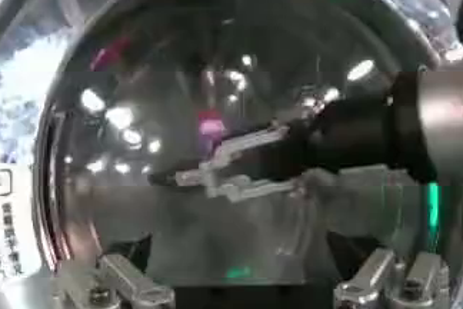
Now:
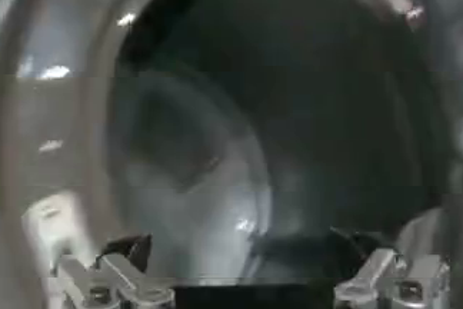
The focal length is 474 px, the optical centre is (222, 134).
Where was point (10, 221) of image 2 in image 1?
out of view
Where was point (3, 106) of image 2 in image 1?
out of view
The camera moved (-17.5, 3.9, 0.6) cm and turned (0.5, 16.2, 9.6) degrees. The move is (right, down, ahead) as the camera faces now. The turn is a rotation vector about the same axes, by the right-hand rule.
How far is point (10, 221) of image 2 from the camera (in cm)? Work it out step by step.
Same point in image 1: out of view, so can't triangulate
Depth by eye ≈ 31.3 cm
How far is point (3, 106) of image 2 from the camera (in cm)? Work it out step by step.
Same point in image 1: out of view, so can't triangulate
Depth by eye ≈ 32.5 cm
